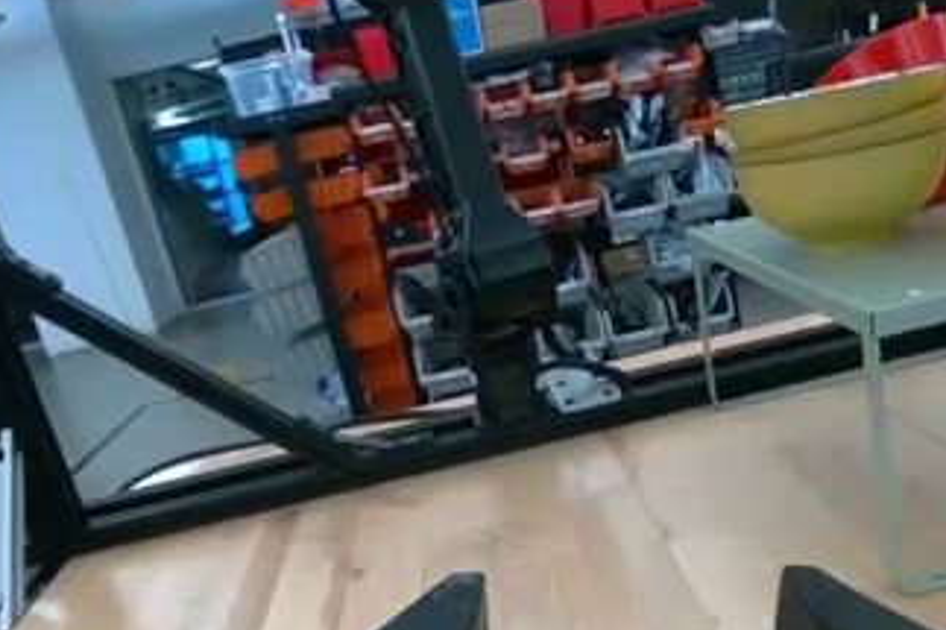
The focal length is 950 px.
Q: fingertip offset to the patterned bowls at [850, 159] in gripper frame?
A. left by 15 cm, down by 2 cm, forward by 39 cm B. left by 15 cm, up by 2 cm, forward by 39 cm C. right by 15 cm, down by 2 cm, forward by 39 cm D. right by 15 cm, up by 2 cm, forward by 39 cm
D
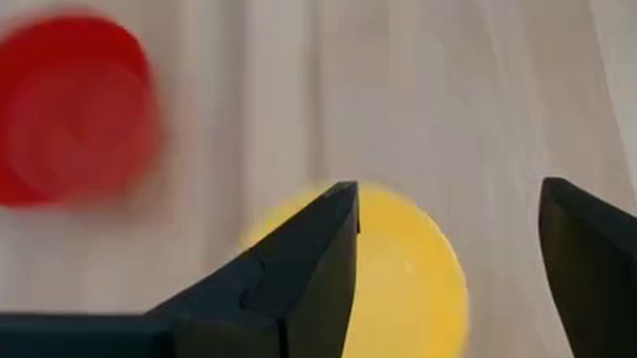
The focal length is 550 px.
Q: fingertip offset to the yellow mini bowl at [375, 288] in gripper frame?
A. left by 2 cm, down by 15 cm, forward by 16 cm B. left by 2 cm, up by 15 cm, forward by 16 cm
A
